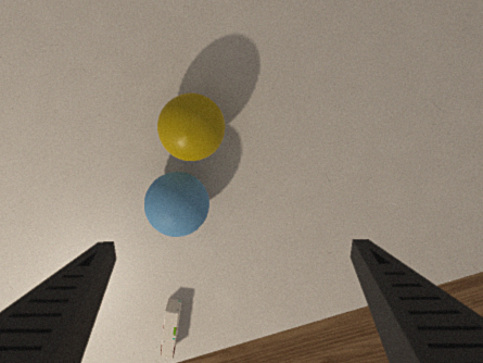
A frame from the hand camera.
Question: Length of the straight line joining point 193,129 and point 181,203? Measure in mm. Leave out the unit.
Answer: 62

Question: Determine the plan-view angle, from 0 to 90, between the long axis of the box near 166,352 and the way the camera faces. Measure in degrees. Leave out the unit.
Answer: 10

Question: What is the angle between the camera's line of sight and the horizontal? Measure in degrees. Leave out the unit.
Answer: 71

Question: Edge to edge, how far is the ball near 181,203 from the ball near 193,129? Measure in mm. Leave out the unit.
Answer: 13

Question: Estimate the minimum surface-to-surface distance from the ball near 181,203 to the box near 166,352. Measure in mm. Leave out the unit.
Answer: 87

